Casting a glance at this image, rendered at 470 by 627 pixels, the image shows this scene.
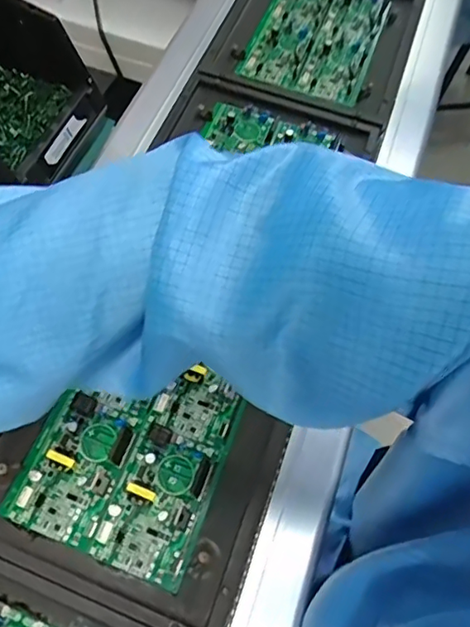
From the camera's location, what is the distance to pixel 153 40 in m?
0.933

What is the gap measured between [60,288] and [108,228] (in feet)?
0.122

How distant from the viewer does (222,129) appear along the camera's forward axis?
617mm

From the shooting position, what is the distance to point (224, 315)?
9.75 inches

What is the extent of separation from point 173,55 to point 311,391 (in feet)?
1.752

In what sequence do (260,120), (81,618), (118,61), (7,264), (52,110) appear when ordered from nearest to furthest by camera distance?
(7,264) → (81,618) → (52,110) → (260,120) → (118,61)

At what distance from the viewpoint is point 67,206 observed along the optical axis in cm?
26.5

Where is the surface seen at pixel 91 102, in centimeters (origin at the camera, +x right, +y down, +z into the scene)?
(-14.7, -21.6, 54.8)

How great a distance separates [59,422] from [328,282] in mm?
317

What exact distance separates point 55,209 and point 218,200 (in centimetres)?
8.0

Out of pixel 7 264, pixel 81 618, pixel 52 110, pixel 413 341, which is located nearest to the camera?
pixel 413 341

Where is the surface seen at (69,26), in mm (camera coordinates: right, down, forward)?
(-261, -454, 838)

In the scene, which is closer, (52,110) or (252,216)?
(252,216)

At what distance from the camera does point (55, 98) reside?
550mm

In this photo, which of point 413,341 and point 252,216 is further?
point 252,216

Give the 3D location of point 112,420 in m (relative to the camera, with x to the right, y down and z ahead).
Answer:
(-0.105, 0.090, 0.468)

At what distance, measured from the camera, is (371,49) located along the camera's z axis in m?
0.683

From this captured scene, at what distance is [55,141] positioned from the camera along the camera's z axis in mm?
523

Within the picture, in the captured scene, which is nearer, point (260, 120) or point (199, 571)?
point (199, 571)

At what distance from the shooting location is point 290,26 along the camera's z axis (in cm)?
69.2

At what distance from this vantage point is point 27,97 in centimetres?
55.0

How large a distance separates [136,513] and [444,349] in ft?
1.004
